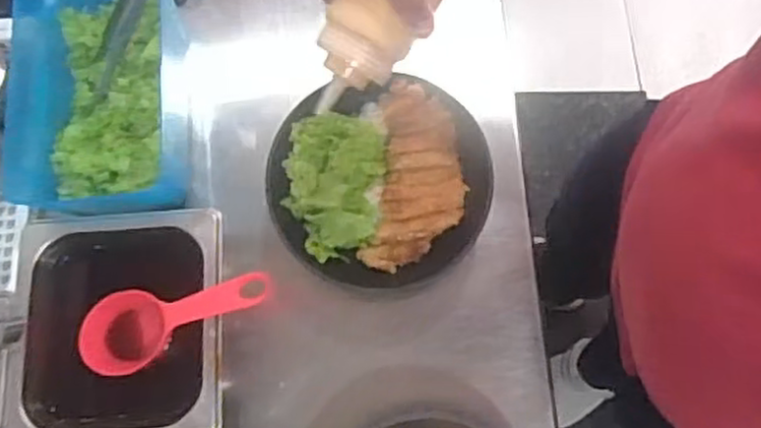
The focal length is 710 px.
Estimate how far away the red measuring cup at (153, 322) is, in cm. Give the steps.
Edge pixels: (82, 364), (265, 273)
Actual size ~ 16.2 cm
Size in pixels = sqrt((265 - 82)**2 + (364 - 273)**2) = 204 px
Depth = focal length * actual size / size in pixels = 710 * 16.2 / 204 = 56.4 cm
